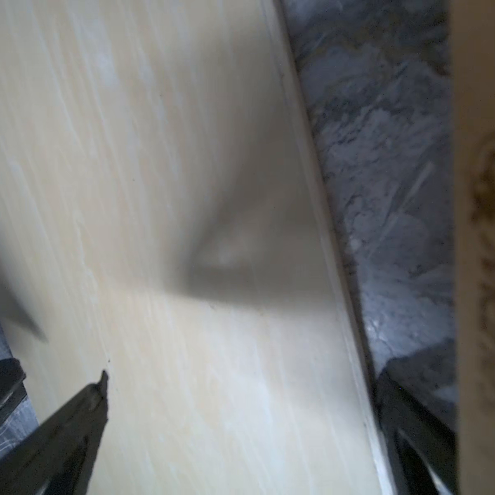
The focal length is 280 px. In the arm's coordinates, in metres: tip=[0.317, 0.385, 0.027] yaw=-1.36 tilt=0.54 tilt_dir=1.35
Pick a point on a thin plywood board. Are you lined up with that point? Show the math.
Thin plywood board: pixel (117, 124)
Spot straight below the gripper: (266, 371)
Offset right in the picture: about -0.067 m
Offset up in the picture: about 0.088 m
Picture right, in the arm's axes = (cos(yaw), sin(yaw)) = (cos(-1.36), sin(-1.36)) = (0.209, -0.978)
Picture up, in the arm's axes = (-sin(yaw), cos(yaw)) = (0.978, 0.209)
Move = offset right * picture right + offset up * picture up = -0.067 * (0.209, -0.978) + 0.088 * (0.978, 0.209) = (0.072, 0.084) m
Target = tip + move = (0.317, 0.385) + (0.072, 0.084) = (0.389, 0.469) m
Length of the move = sqrt(0.072^2 + 0.084^2) = 0.111 m
Lined up (within 0.02 m)? 0.111 >= 0.02, so no
